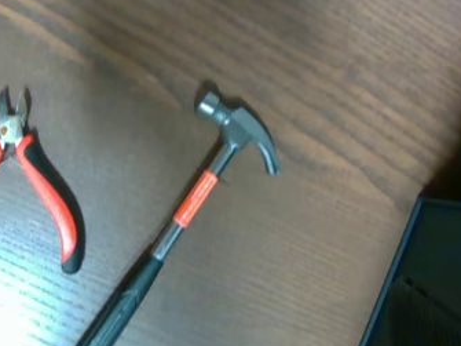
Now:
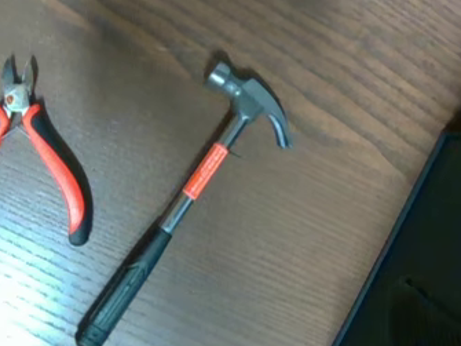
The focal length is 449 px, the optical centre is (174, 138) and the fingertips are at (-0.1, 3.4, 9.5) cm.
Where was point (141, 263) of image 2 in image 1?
[132, 291]
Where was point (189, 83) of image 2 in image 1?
[179, 112]
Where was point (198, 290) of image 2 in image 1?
[189, 316]
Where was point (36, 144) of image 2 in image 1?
[29, 174]
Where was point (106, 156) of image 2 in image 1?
[98, 184]
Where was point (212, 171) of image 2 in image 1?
[202, 199]
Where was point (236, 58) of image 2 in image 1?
[224, 88]
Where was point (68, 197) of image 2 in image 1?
[60, 226]
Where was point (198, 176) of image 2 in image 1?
[189, 204]
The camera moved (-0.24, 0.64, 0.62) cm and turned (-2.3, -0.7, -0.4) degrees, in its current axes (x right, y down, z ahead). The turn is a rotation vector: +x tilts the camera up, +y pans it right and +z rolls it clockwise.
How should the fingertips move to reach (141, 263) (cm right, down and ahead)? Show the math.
Match in image 1: (132, 291)
Lens distortion: small
Corrected for the turn = (132, 291) rotated by (2.3, 0.7, 0.4) degrees = (137, 271)
Shift in y = 271 - 263 = 8 px, too small to triangulate
Depth by eye ≈ 26.1 cm
Right of the camera = (x - centre x) · depth / focal length = (141 - 174) · 26.1 / 449 = -1.9 cm
Down from the camera = (y - centre y) · depth / focal length = (263 - 138) · 26.1 / 449 = 7.3 cm
From the fingertips = (right, down, depth) - fingertips = (-1.9, 7.3, 26.1) - (-0.1, 3.4, 9.5) = (-1.8, 3.9, 16.6) cm
Between the fingers? no
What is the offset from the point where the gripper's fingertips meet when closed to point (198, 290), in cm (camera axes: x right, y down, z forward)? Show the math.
Match in image 1: (189, 316)
Lens distortion: small
Corrected for the turn = (189, 316) rotated by (2.3, 0.7, 0.4) degrees = (193, 296)
Shift in y = 296 - 290 = 6 px, too small to triangulate
Depth by eye ≈ 27.4 cm
Right of the camera = (x - centre x) · depth / focal length = (198 - 174) · 27.4 / 449 = 1.5 cm
Down from the camera = (y - centre y) · depth / focal length = (290 - 138) · 27.4 / 449 = 9.3 cm
From the fingertips = (right, down, depth) - fingertips = (1.5, 9.3, 27.4) - (-0.1, 3.4, 9.5) = (1.6, 5.9, 17.9) cm
Between the fingers? no
